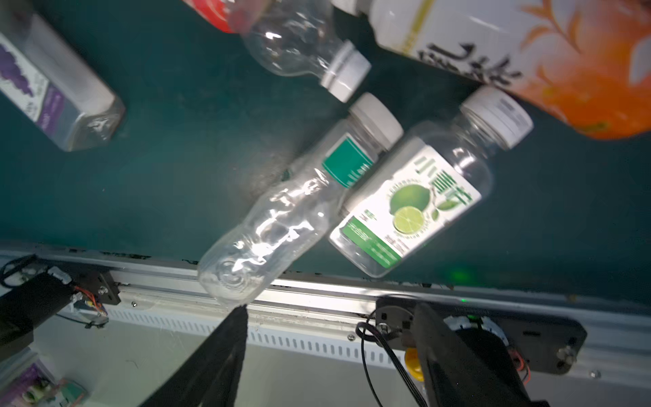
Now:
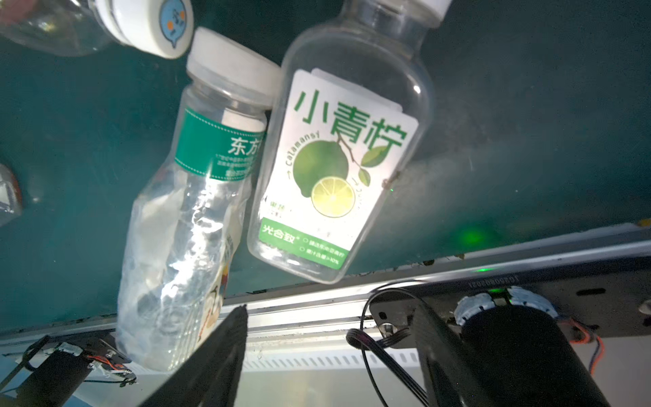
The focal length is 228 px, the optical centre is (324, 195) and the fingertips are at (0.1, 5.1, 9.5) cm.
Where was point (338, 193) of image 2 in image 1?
[412, 218]
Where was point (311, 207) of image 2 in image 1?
[391, 221]
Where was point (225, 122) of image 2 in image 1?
[364, 151]
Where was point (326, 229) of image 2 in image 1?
[392, 238]
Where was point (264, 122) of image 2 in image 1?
[376, 157]
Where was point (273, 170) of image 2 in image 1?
[378, 190]
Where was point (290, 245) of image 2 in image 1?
[362, 241]
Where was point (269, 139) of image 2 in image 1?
[384, 171]
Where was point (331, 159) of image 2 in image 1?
[420, 198]
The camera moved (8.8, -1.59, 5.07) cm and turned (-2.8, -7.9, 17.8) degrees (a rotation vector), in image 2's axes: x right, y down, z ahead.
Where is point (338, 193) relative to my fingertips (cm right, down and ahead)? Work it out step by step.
In image 1: (412, 218)
Lens distortion: small
Corrected for the turn = (412, 218) rotated by (2.8, 7.9, -17.8) degrees = (451, 173)
Parallax in x = 451 - 338 = 113 px
Pixels from centre = 451 - 324 = 127 px
Depth = (focal length * move right - pixels from centre * move ahead) / parallax = (228 * 8.8 - 127 * 5.07) / 113 = (2006.4 - 643.89) / 113 = 1362.51 / 113 = 12.1 cm
Right of the camera = (x - centre x) * depth / focal length = (338 - 324) * 12.1 / 228 = 0.7 cm
Down from the camera = (y - centre y) * depth / focal length = (193 - 195) * 12.1 / 228 = -0.1 cm
Offset = (right, down, depth) - fingertips = (0.7, -0.1, 12.1) - (0.1, 5.1, 9.5) = (0.6, -5.2, 2.6) cm
If I closed now, would that point be between the fingertips? no
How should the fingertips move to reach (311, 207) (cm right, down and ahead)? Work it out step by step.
In image 1: (391, 221)
Lens distortion: small
Corrected for the turn = (391, 221) rotated by (2.8, 7.9, -17.8) degrees = (430, 183)
Parallax in x = 430 - 311 = 119 px
Pixels from centre = 430 - 324 = 106 px
Depth = (focal length * move right - pixels from centre * move ahead) / parallax = (228 * 8.8 - 106 * 5.07) / 119 = (2006.4 - 537.42) / 119 = 1468.98 / 119 = 12.3 cm
Right of the camera = (x - centre x) * depth / focal length = (311 - 324) * 12.3 / 228 = -0.7 cm
Down from the camera = (y - centre y) * depth / focal length = (207 - 195) * 12.3 / 228 = 0.6 cm
Offset = (right, down, depth) - fingertips = (-0.7, 0.6, 12.3) - (0.1, 5.1, 9.5) = (-0.8, -4.5, 2.8) cm
If I closed now, would that point be between the fingertips? no
